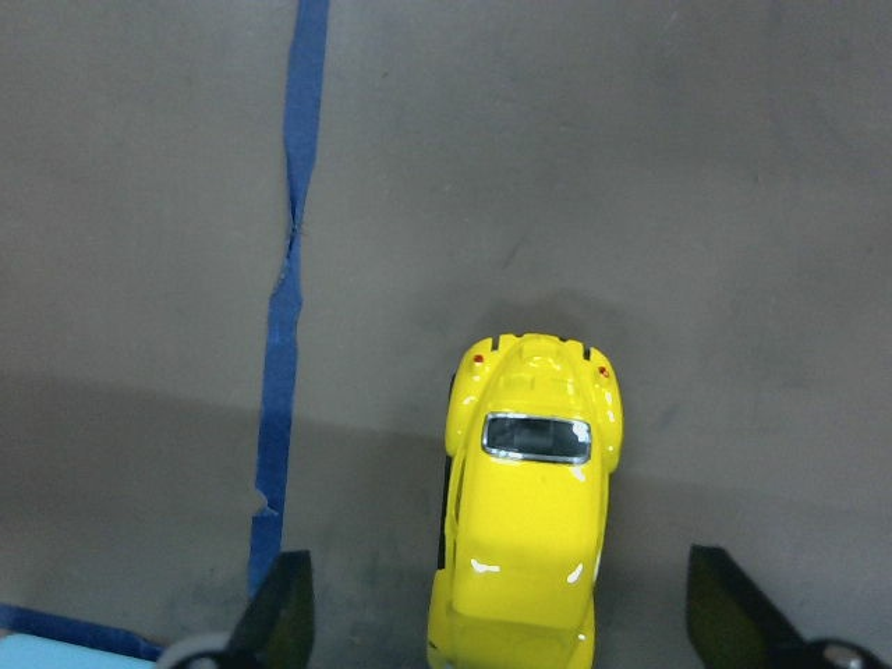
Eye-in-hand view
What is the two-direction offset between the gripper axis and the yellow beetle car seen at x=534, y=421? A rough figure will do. The offset is 0.01 meters right and 0.04 meters up.
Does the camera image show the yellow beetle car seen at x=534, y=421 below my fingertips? No.
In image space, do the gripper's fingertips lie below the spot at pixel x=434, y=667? No.
